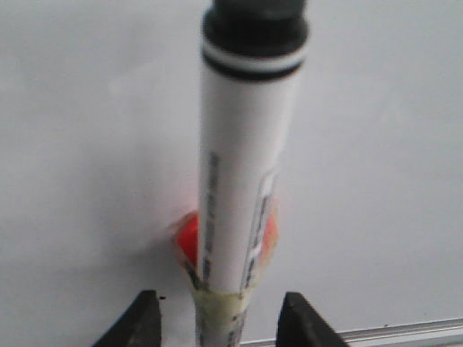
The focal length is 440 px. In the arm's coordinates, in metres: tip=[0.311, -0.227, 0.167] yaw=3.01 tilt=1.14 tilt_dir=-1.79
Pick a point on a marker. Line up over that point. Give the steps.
Marker: at (240, 179)
Going straight down, the gripper lands at: (221, 322)
Gap right in the image ≈ -0.009 m (measured in the arm's xy plane; from this camera angle, the point appears right of the landing spot)
Gap up in the image ≈ -0.004 m
Image right, in the arm's axes = (cos(yaw), sin(yaw)) = (cos(3.01), sin(3.01)) = (-0.991, 0.131)
Image up, in the arm's axes = (-sin(yaw), cos(yaw)) = (-0.131, -0.991)
Move = gap right × image right + gap up × image up = -0.009 × (-0.991, 0.131) + (-0.004) × (-0.131, -0.991) = (0.009, 0.003) m
New position = tip + move = (0.311, -0.227) + (0.009, 0.003) = (0.320, -0.224) m
Length of the move = √(0.009² + 0.003²) = 0.009 m
Lined up already (within 0.02 m)? 0.009 < 0.02, so yes
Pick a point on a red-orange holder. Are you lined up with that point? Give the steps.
Red-orange holder: at (185, 240)
Going straight down, the gripper lands at: (221, 322)
Gap right in the image ≈ -0.013 m
Gap up in the image ≈ 0.019 m
Image right, in the arm's axes = (cos(yaw), sin(yaw)) = (cos(3.01), sin(3.01)) = (-0.991, 0.131)
Image up, in the arm's axes = (-sin(yaw), cos(yaw)) = (-0.131, -0.991)
Move = gap right × image right + gap up × image up = -0.013 × (-0.991, 0.131) + 0.019 × (-0.131, -0.991) = (0.010, -0.021) m
New position = tip + move = (0.311, -0.227) + (0.010, -0.021) = (0.321, -0.248) m
Length of the move = √(0.010² + (-0.021)²) = 0.023 m
Lined up (within 0.02 m)? 0.023 ≥ 0.02, so no
